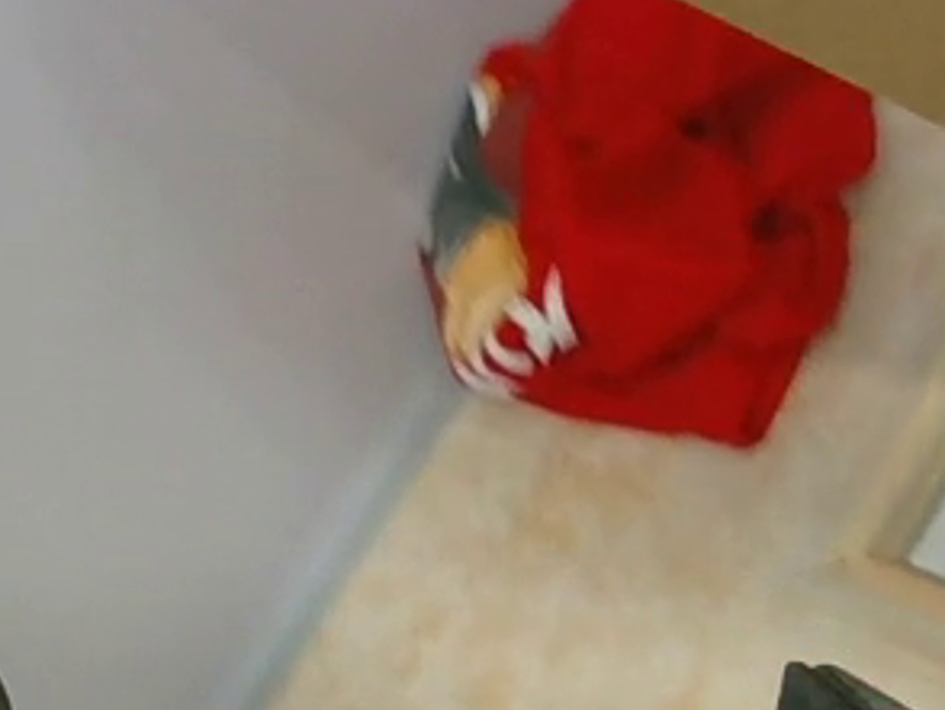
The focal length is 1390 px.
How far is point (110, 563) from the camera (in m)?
0.680
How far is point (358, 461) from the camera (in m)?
0.746
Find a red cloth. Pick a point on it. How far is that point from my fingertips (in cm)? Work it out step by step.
Where the fingertips would meet: pixel (389, 704), depth ≈ 14.9 cm
Red cloth: pixel (692, 155), depth ≈ 61.8 cm
Forward = object depth - fingertip depth = 61.8 - 14.9 = 46.9 cm
Right of the fingertips ≈ 13.5 cm
Down from the fingertips ≈ -18.3 cm
Distance = √(forward² + right² + down²) = √(46.9² + 13.5² + (-18.3)²) = 52.1 cm
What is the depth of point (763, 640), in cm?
57.1
